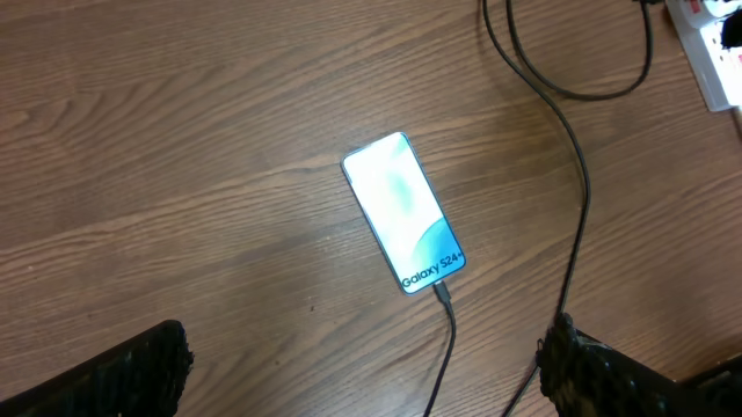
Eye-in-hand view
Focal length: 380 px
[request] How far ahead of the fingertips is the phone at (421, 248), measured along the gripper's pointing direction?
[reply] 262 millimeters
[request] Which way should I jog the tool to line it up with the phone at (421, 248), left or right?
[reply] Right
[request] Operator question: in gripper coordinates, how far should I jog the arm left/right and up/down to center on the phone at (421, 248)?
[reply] Right by 51 millimeters, then down by 136 millimeters
